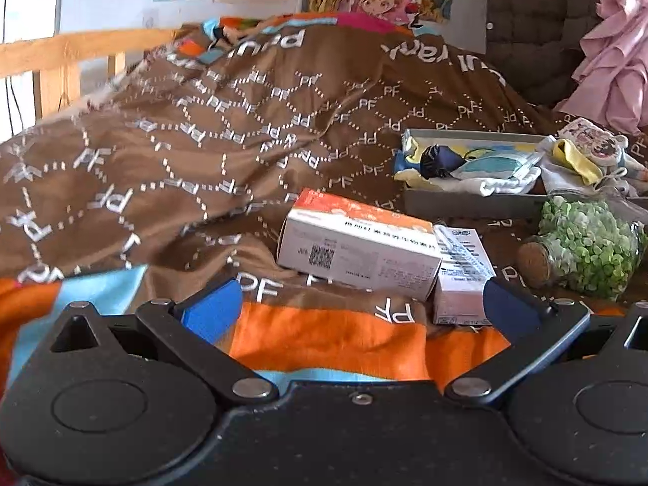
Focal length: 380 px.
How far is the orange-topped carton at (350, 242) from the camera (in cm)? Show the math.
Real size ≈ 13.0 cm
Opposite edges: (283, 224), (439, 266)
Apparent size = √((439 - 283)² + (266 - 224)²) = 162 px
Distance = focal length · real size / apparent size = 380 · 13.0 / 162 = 30.5 cm
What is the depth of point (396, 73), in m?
0.790
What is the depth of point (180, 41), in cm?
93.2
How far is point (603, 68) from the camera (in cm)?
63.1
